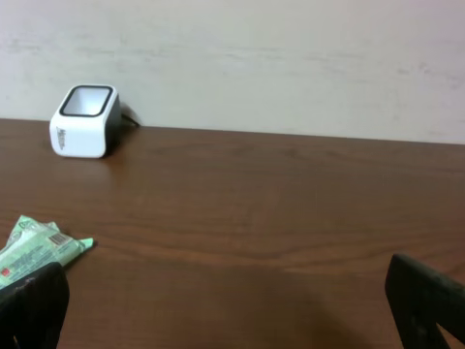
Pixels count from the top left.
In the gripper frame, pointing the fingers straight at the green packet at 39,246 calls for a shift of 17.1 cm left and 11.4 cm down.
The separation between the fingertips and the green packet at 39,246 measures 26.4 cm.
